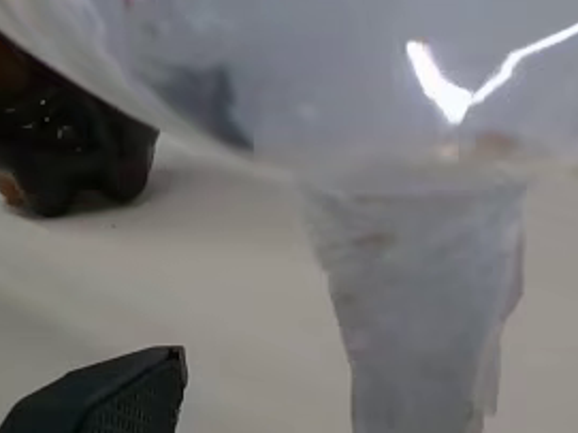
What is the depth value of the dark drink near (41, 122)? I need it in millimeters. 293 millimeters.
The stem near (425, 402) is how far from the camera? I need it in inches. The depth is 3.5 inches.
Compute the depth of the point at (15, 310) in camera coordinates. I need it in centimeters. The point at (15, 310) sits about 25.0 centimeters away.
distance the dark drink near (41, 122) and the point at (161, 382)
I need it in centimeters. The distance is about 21.6 centimeters.
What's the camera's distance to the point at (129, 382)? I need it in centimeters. 8.6 centimeters or so.
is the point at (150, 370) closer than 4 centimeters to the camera no
